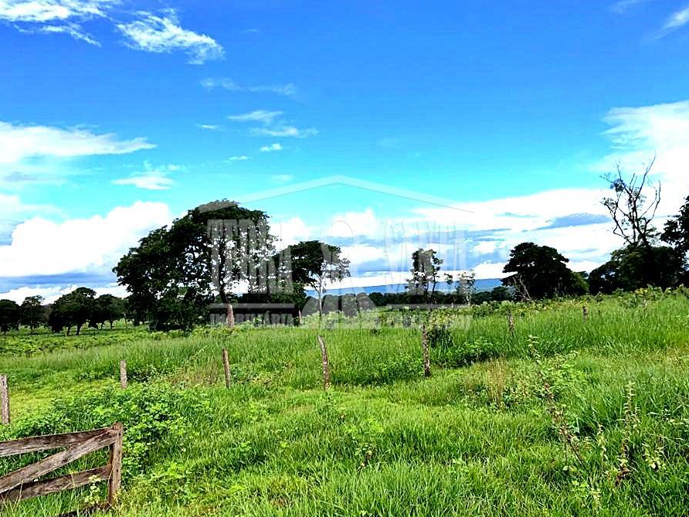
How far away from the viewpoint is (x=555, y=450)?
18.6 ft

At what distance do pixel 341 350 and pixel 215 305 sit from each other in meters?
20.4

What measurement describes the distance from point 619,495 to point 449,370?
8.14 meters

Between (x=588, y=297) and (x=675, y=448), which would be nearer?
(x=675, y=448)

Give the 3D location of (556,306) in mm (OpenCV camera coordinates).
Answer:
(10471, 2388, 22735)

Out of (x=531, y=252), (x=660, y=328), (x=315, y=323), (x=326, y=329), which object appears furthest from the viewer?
(x=531, y=252)

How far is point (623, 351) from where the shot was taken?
39.3 ft

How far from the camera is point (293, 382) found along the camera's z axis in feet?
43.2

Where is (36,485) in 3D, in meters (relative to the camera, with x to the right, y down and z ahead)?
(-3.66, 2.70, 5.46)

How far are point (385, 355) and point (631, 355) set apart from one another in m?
6.56

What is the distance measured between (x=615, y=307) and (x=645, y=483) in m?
15.5

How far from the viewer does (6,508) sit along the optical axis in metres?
5.32

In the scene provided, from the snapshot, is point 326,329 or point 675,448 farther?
point 326,329

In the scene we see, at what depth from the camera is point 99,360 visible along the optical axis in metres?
18.1

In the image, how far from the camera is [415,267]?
3169 cm

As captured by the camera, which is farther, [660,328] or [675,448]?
[660,328]

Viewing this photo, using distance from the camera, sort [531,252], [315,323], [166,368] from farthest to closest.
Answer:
1. [531,252]
2. [315,323]
3. [166,368]

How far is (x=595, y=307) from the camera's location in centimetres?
1974

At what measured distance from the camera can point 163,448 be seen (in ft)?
25.6

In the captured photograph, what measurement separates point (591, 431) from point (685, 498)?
173cm

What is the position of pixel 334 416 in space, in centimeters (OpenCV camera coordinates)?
(-17, 275, 800)

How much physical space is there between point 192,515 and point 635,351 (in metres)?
11.4

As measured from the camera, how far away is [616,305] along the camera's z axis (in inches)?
777
